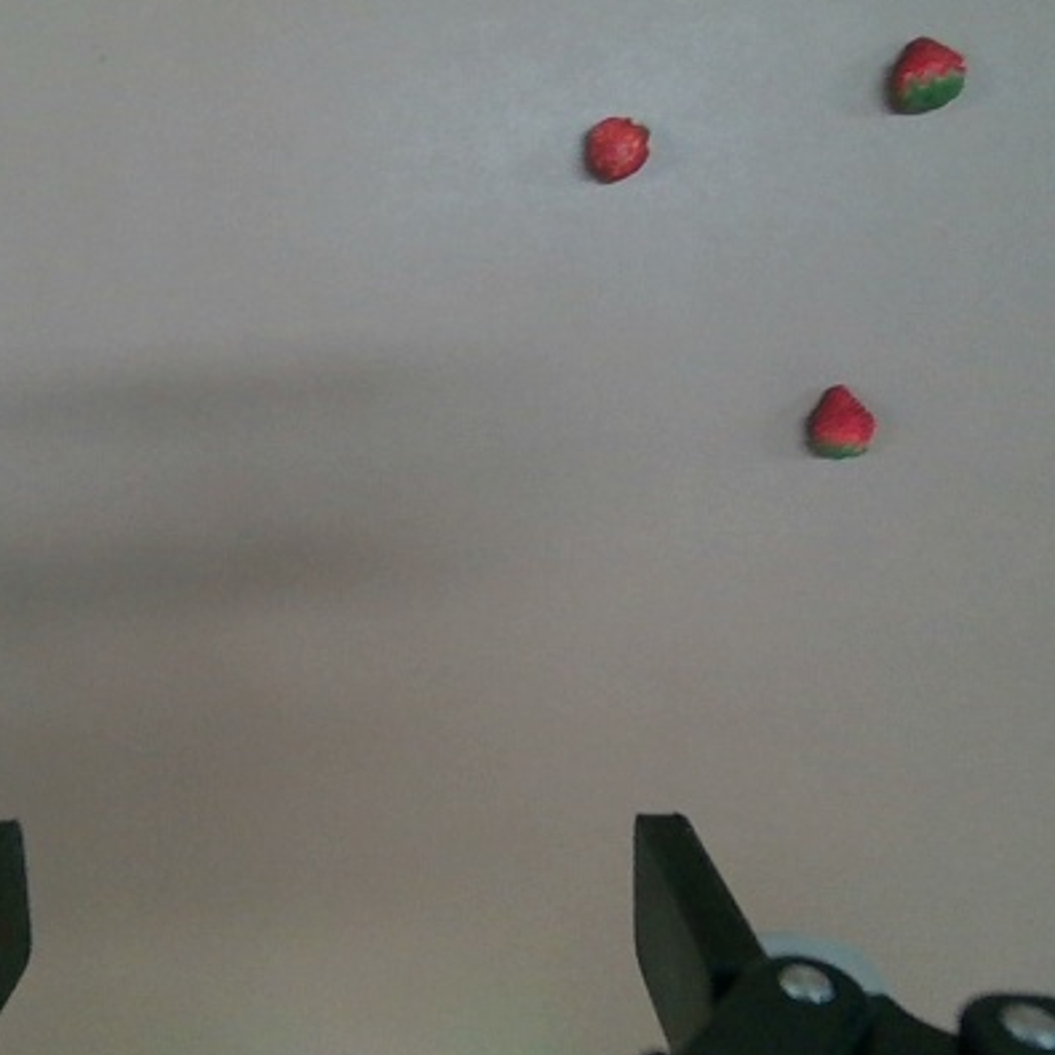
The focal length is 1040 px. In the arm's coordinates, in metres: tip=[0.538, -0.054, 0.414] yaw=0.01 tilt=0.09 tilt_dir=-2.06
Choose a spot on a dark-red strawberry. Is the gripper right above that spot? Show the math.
Dark-red strawberry: pixel (615, 150)
Spot straight below the gripper: (405, 414)
Offset right in the image ≈ 0.108 m
Offset up in the image ≈ 0.138 m
Image right, in the arm's axes = (cos(yaw), sin(yaw)) = (cos(0.01), sin(0.01)) = (1.000, 0.010)
Image up, in the arm's axes = (-sin(yaw), cos(yaw)) = (-0.010, 1.000)
Move = offset right × image right + offset up × image up = 0.108 × (1.000, 0.010) + 0.138 × (-0.010, 1.000) = (0.107, 0.139) m
Goal = tip + move = (0.538, -0.054) + (0.107, 0.139) = (0.645, 0.085) m
Length of the move = √(0.107² + 0.139²) = 0.175 m
Lined up (within 0.02 m)? 0.175 ≥ 0.02, so no
